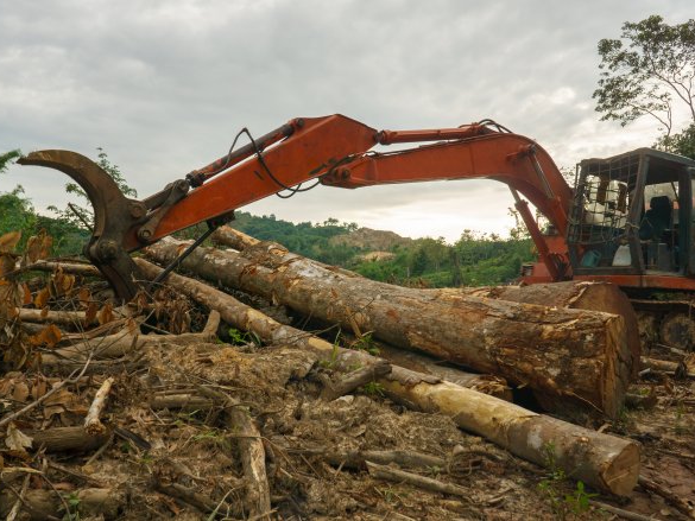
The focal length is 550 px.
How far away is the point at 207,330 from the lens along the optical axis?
5005 millimetres

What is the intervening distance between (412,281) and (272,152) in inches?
242

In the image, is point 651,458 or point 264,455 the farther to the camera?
point 651,458

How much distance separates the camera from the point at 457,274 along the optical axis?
26.0 meters

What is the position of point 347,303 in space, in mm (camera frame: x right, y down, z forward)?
(-2, 405, 5240)

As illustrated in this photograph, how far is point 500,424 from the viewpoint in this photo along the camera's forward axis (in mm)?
3526

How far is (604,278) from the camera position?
25.5 feet

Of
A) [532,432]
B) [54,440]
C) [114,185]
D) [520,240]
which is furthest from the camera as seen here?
[520,240]

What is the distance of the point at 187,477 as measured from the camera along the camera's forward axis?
249 cm

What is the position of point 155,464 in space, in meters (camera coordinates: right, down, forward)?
(-0.89, 0.94, 2.52)

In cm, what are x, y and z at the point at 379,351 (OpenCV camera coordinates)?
(29, 83, 502)

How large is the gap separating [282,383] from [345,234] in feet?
156

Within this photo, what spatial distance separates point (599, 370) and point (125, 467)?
305 centimetres

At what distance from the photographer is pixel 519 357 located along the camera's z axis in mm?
4151

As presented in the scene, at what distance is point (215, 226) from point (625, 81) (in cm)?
2046

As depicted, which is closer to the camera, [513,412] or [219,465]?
[219,465]

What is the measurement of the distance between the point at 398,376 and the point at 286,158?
2.70m

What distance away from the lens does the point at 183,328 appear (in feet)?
16.5

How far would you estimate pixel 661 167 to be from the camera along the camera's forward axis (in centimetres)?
769

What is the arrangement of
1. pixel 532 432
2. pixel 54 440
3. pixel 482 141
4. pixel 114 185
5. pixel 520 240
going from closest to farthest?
1. pixel 54 440
2. pixel 532 432
3. pixel 114 185
4. pixel 482 141
5. pixel 520 240

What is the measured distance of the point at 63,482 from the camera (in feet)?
7.73

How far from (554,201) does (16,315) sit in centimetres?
717

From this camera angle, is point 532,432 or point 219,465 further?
point 532,432
